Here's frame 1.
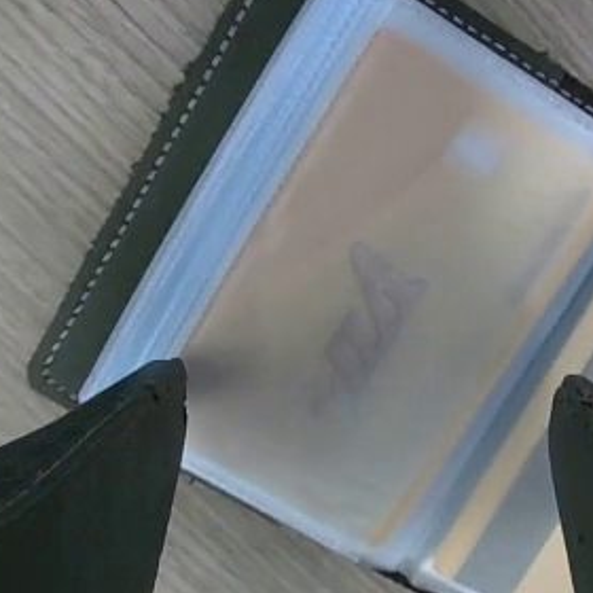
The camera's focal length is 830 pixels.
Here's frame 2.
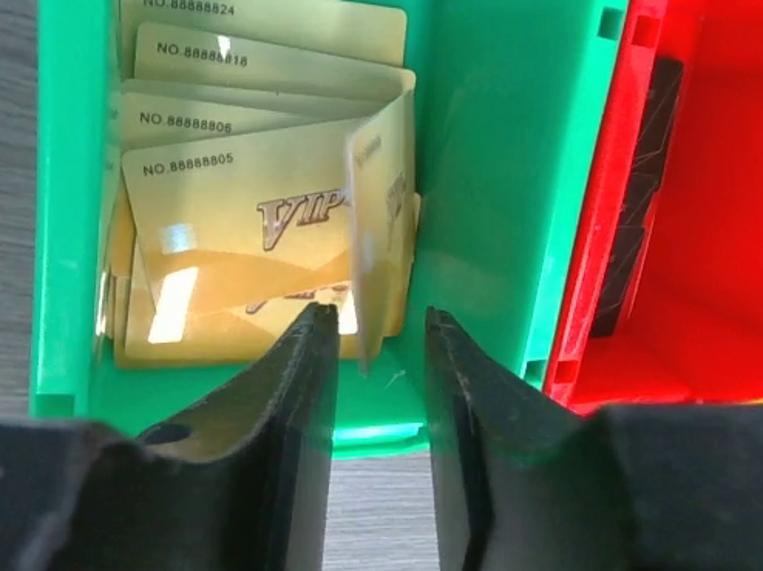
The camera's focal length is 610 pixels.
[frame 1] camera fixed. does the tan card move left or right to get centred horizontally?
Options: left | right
left
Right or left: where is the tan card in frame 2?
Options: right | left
left
